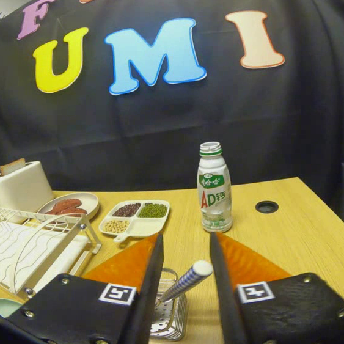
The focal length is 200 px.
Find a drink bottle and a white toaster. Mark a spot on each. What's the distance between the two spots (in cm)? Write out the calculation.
Drink bottle: pixel (214, 189), depth ≈ 34.3 cm
White toaster: pixel (19, 186), depth ≈ 42.7 cm
Difference in the image plane ≈ 55.1 cm
Depth difference = 42.7 − 34.3 = 8.4 cm
Distance = √(difference in the image plane² + depth difference²) = √(55.1² + 8.4²) = 55.7 cm
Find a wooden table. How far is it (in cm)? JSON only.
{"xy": [312, 247], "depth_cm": 27.4}
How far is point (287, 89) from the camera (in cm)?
61.0
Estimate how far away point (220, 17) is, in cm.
57.2
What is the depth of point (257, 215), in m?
0.425
